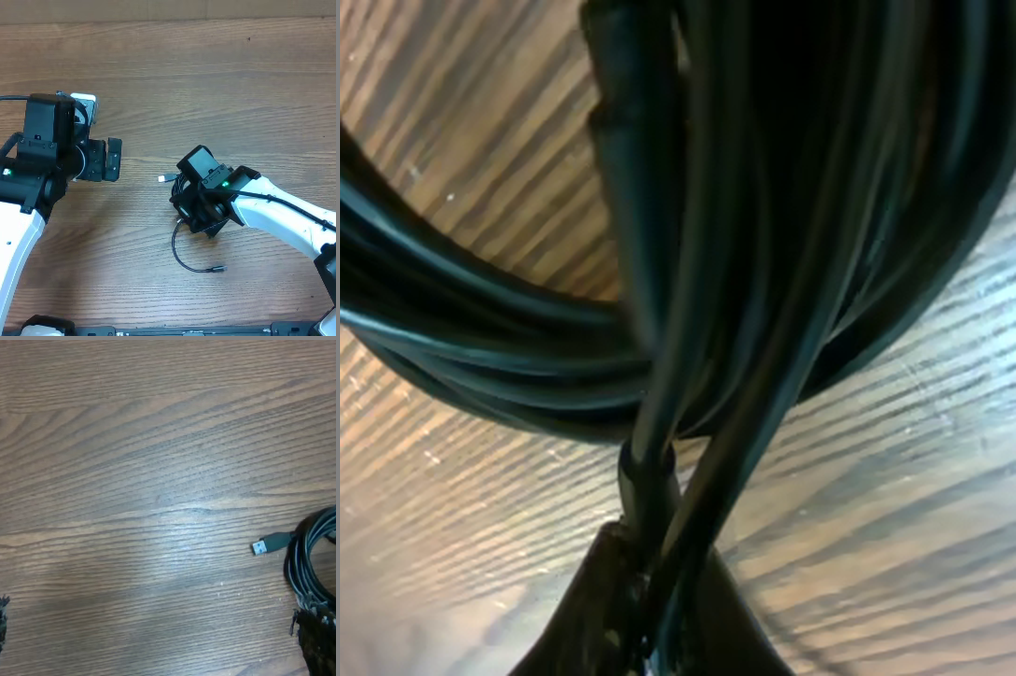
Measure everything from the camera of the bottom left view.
- Where does the silvery plug at pixel (x=260, y=545) sit laterally compared with the fingertips? A rough figure will do. Write numbers in words.
- One hundred four millimetres to the right
- Project the fingertip-to-silvery plug at pixel (x=260, y=545) vector onto the approach axis: how long is it? A rough figure will do. Write numbers in words.
- One hundred eighty-four millimetres
